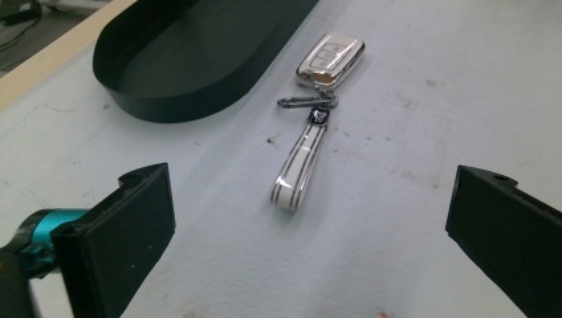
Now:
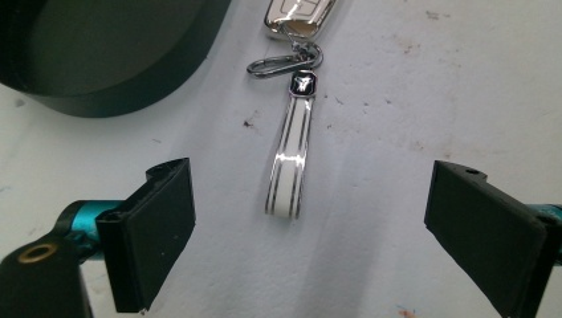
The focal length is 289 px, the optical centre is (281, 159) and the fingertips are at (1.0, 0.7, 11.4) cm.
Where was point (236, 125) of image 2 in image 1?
[261, 140]
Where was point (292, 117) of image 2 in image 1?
[305, 138]
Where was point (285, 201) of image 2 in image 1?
[288, 192]
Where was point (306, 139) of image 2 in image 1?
[313, 155]
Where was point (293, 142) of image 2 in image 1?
[302, 152]
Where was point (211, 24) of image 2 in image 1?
[257, 68]
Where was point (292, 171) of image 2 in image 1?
[297, 171]
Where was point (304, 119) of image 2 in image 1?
[314, 141]
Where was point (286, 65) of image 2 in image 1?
[308, 101]
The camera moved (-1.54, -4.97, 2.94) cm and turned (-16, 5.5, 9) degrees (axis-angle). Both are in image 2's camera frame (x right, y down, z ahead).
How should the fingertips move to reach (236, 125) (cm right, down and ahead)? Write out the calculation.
Match in image 1: (261, 140)
Lens distortion: small
Corrected for the turn = (261, 140) rotated by (16, -5.5, -9) degrees = (221, 61)
Parallax in y = 61 - 125 = -64 px
Pixels from centre = 61 - 159 = -98 px
Depth = (focal length * move down - pixels from centre * move ahead) / parallax = (289 * (-4.97) - (-98) * 2.94) / (-64) = (-1436.33 - (-288.12)) / (-64) = -1148.21 / (-64) = 17.9 cm
Right of the camera = (x - centre x) * depth / focal length = (236 - 281) * 17.9 / 289 = -2.8 cm
Down from the camera = (y - centre y) * depth / focal length = (125 - 159) * 17.9 / 289 = -2.1 cm
From the fingertips = (right, down, depth) - fingertips = (-2.8, -2.1, 17.9) - (1.0, 0.7, 11.4) = (-3.8, -2.8, 6.5) cm
Between the fingers? no
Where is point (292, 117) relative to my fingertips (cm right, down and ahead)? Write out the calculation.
Match in image 1: (305, 138)
Lens distortion: small
Corrected for the turn = (305, 138) rotated by (16, -5.5, -9) degrees = (267, 52)
Parallax in y = 52 - 117 = -65 px
Pixels from centre = 52 - 159 = -107 px
Depth = (focal length * move down - pixels from centre * move ahead) / parallax = (289 * (-4.97) - (-107) * 2.94) / (-65) = (-1436.33 - (-314.58)) / (-65) = -1121.75 / (-65) = 17.3 cm
Right of the camera = (x - centre x) * depth / focal length = (292 - 281) * 17.3 / 289 = 0.7 cm
Down from the camera = (y - centre y) * depth / focal length = (117 - 159) * 17.3 / 289 = -2.5 cm
From the fingertips = (right, down, depth) - fingertips = (0.7, -2.5, 17.3) - (1.0, 0.7, 11.4) = (-0.3, -3.2, 5.9) cm
Between the fingers? no
